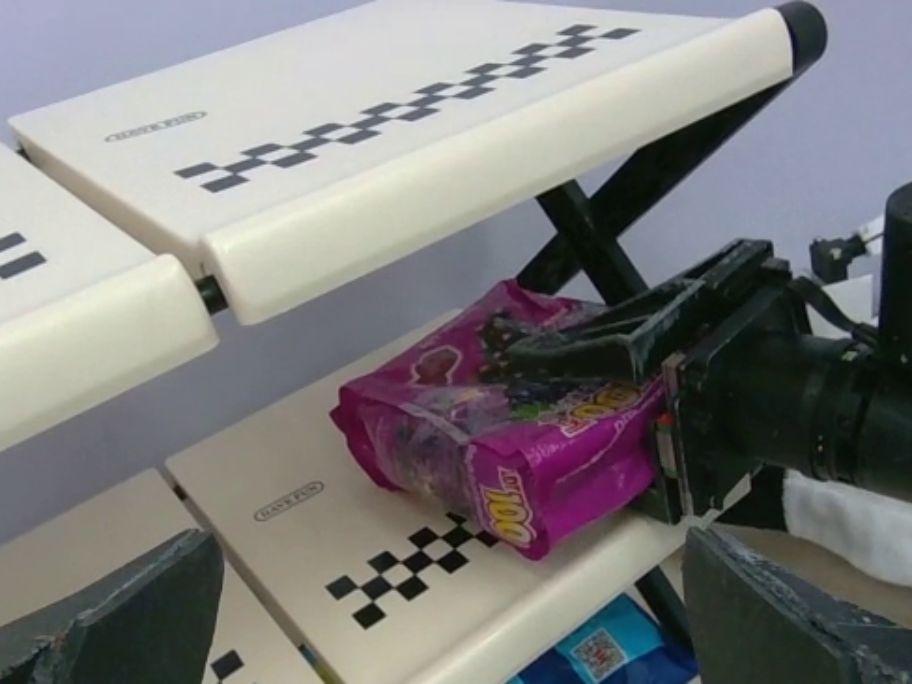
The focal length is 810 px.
Suppose someone nudged the top tier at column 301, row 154 closer to the gripper. In the camera's view, would it shift right or left?
=> right
In a horizontally flipped, selfie-style version of this photo, is the top tier on the left or right?
=> right
